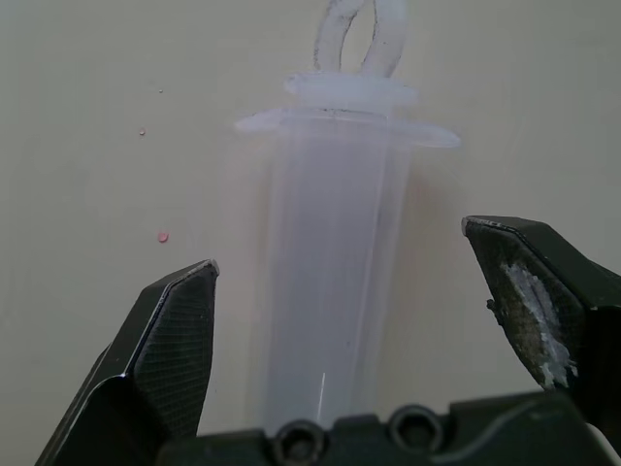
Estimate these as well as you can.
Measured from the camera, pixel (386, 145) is 0.094 m away.
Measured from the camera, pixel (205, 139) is 0.141 m away.
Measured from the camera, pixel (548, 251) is 0.071 m away.
